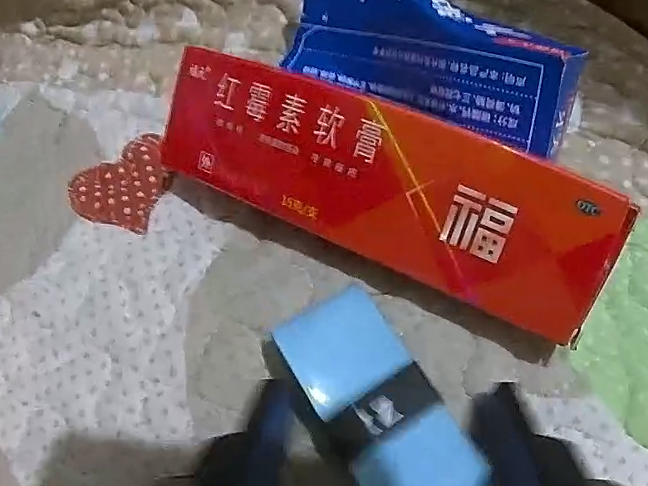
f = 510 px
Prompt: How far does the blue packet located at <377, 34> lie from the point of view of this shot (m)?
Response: around 0.153 metres

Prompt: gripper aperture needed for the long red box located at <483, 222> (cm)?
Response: around 3.9 centimetres

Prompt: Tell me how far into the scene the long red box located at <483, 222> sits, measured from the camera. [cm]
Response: around 11.9 centimetres

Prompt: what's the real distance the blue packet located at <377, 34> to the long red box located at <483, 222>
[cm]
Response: around 7.7 centimetres

